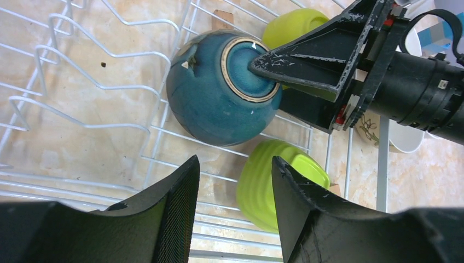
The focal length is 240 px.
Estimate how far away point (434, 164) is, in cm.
49.4
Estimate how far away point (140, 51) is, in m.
0.260
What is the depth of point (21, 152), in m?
0.202
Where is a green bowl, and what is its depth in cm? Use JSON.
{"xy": [255, 195], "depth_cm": 24.1}
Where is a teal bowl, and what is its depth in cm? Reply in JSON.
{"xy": [224, 101], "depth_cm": 19.8}
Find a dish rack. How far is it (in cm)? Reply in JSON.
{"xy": [96, 141], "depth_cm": 22.8}
